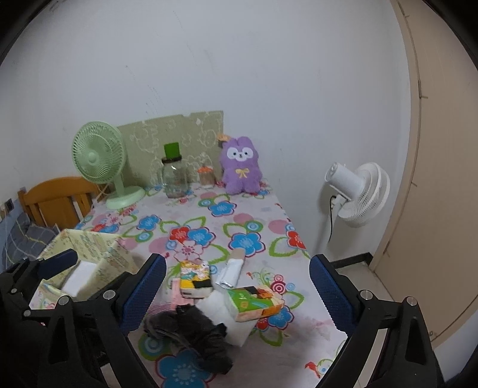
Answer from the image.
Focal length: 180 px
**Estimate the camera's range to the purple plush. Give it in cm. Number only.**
60.1

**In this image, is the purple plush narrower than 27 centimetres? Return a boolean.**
True

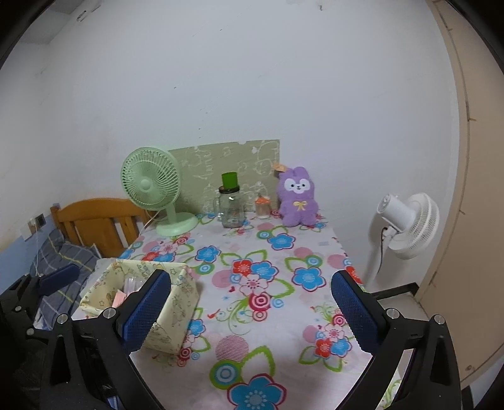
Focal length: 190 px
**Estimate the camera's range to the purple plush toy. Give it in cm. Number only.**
63.0

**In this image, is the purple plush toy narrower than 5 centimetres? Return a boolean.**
False

